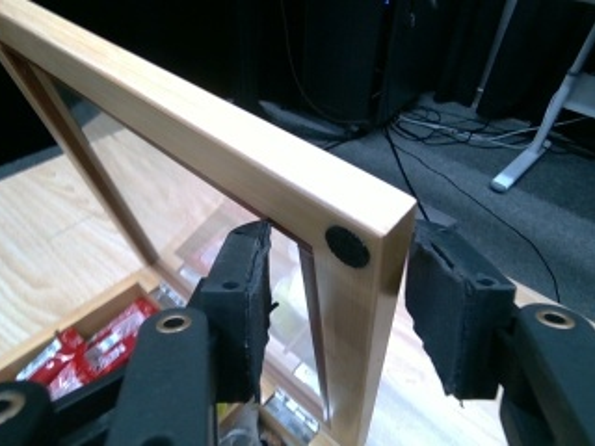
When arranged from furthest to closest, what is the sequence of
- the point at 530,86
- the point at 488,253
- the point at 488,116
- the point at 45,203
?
the point at 488,116 > the point at 530,86 > the point at 488,253 > the point at 45,203

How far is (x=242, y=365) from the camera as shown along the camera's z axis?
0.238ft

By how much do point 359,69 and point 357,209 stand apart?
1.619 meters

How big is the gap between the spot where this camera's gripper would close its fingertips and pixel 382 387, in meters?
0.288

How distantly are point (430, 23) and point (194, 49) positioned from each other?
0.978 meters

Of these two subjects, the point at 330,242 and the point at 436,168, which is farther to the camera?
the point at 436,168

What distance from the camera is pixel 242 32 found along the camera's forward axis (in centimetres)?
148.3

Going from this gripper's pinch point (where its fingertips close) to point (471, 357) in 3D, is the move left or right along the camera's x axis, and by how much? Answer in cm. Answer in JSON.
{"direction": "right", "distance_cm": 2.0}

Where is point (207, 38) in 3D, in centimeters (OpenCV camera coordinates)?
(-34.6, -71.2, 155.7)

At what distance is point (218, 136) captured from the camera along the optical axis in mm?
92

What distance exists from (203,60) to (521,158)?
137.2 centimetres

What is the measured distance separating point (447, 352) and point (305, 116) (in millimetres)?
1806

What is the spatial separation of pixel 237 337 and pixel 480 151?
6.325 feet

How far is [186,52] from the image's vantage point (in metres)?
1.525

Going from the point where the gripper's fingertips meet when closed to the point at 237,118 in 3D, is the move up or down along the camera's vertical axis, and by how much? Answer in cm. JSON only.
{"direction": "up", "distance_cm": 3.2}

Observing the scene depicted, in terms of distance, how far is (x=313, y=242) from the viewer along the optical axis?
0.299 ft

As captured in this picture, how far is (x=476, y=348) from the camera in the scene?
0.072 meters

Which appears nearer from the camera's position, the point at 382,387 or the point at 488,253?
the point at 382,387

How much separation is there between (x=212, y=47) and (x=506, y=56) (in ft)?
4.210

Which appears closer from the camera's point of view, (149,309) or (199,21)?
(149,309)

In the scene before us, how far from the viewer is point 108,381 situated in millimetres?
62

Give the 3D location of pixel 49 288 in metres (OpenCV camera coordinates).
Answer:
(-0.257, 0.068, 0.422)

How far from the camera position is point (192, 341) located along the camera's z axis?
61mm

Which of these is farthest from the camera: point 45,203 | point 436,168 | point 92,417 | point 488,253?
point 436,168

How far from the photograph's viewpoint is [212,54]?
1.615 meters

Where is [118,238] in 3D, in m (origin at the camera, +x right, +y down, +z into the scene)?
(-0.210, 0.019, 0.477)

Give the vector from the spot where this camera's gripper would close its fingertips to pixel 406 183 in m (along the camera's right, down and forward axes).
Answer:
(0.422, -0.166, 1.488)
